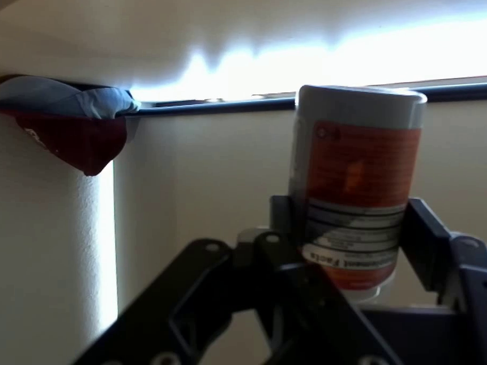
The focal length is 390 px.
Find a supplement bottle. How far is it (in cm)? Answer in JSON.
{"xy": [359, 184], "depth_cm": 13.9}
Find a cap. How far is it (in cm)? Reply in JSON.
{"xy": [78, 141], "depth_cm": 72.9}
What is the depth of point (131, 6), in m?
0.309
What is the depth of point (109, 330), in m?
0.084
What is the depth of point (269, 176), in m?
0.642
